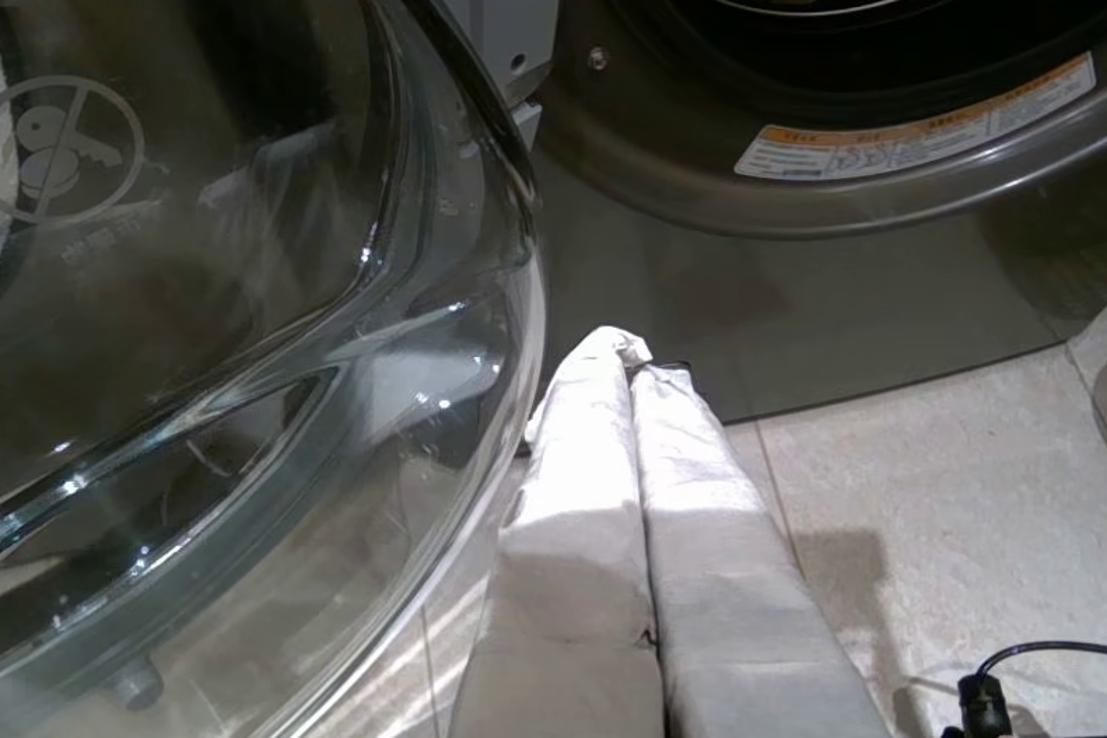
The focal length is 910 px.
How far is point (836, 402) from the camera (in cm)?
88.2
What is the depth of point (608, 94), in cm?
51.4
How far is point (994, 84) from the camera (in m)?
0.574
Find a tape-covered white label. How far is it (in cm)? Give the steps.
Location: (795, 153)
Edges: (735, 170), (1091, 89)
Span in the image = sqrt((1091 - 735)^2 + (170 - 89)^2) = 365 px
Real span ≈ 23.9 cm
Depth = focal length * real span / span in the image = 910 * 23.9 / 365 = 59.6 cm
